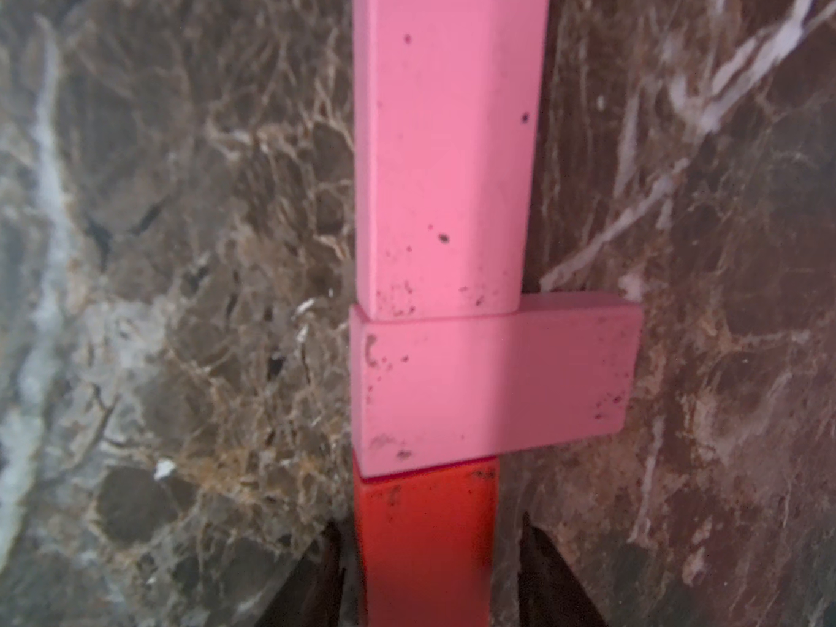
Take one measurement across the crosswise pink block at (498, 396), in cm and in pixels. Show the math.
Real span ~ 2.9 cm
Opposite edges: (493, 315), (502, 453)
Apparent span = sqrt((502 - 493)**2 + (453 - 315)**2) = 138 px
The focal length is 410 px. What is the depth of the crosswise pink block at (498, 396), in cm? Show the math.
Distance from the camera = focal length * real span / apparent span = 410 * 2.9 / 138 = 8.6 cm
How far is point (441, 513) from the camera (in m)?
0.087
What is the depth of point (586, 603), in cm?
7.1
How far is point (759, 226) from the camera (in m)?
0.113
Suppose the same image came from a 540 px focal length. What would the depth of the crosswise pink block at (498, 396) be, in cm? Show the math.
Distance from the camera = focal length * real span / apparent span = 540 * 2.9 / 138 = 11.3 cm
